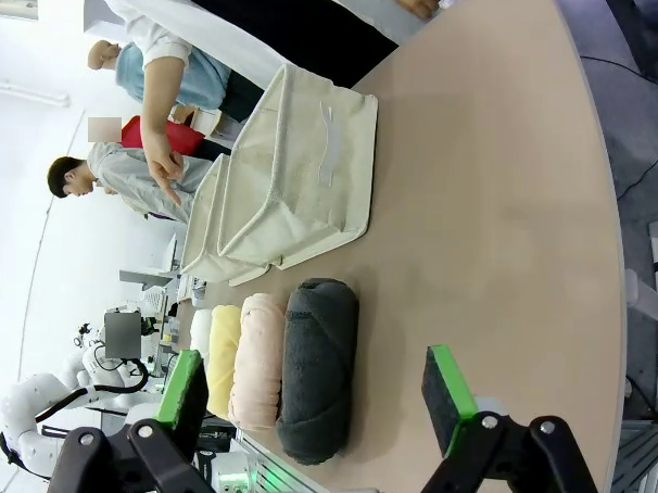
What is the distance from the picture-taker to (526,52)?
0.312 metres

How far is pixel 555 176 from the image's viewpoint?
27.0 cm

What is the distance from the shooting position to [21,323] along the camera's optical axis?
3.454 metres

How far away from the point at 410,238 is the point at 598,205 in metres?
0.209

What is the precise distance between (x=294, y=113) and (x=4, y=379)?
15.820 ft

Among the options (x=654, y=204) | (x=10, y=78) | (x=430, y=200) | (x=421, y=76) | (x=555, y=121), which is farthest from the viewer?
(x=10, y=78)

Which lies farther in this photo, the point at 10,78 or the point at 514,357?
the point at 10,78

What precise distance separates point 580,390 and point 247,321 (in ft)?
1.577

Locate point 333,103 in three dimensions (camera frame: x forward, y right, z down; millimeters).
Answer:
(489, 7, -185)

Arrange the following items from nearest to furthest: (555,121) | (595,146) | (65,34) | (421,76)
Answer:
(595,146) → (555,121) → (421,76) → (65,34)

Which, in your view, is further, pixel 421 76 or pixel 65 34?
pixel 65 34

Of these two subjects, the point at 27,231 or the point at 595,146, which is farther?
the point at 27,231

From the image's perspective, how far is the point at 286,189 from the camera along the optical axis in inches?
17.28

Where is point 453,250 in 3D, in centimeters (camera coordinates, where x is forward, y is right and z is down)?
(35.3, 11.5, 0.3)

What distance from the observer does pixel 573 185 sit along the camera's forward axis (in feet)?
0.832

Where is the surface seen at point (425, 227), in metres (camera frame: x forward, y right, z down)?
(0.396, 0.098, -0.020)

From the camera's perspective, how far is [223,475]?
0.916 meters

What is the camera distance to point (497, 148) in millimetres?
328

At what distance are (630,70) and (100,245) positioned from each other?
4.886m

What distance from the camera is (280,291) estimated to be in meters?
0.683

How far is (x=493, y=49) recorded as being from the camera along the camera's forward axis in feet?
1.157

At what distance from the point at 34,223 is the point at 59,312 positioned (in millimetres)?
1079

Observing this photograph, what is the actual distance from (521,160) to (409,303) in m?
0.177
